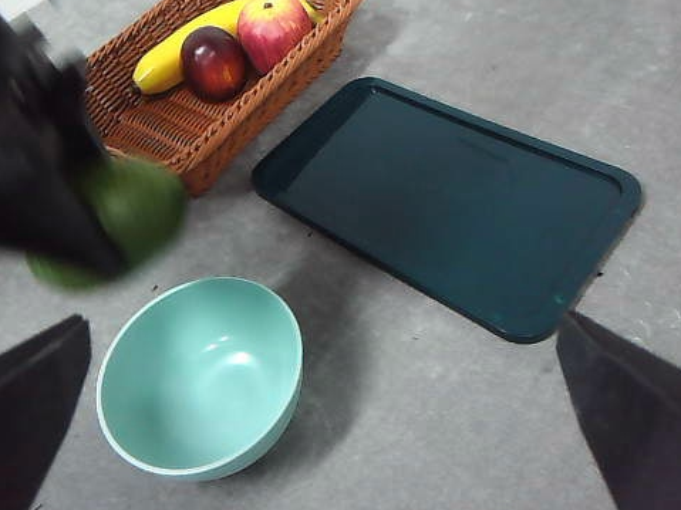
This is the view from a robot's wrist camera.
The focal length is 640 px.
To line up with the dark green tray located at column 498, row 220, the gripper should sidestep right.
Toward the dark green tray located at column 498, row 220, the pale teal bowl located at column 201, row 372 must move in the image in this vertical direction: up.
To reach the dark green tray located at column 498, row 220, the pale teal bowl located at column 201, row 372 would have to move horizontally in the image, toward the right.
